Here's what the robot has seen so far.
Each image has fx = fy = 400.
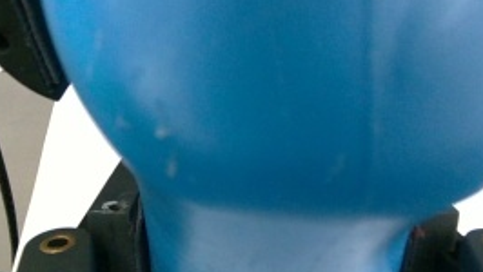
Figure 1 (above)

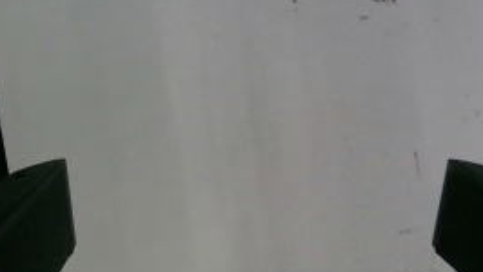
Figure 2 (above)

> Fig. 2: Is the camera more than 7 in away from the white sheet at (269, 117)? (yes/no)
yes
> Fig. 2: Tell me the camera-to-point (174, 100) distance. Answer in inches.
I'd say 9.1 in.
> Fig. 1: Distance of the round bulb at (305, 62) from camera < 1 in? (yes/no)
no
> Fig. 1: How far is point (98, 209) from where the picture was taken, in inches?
Somewhere near 3.0 in.
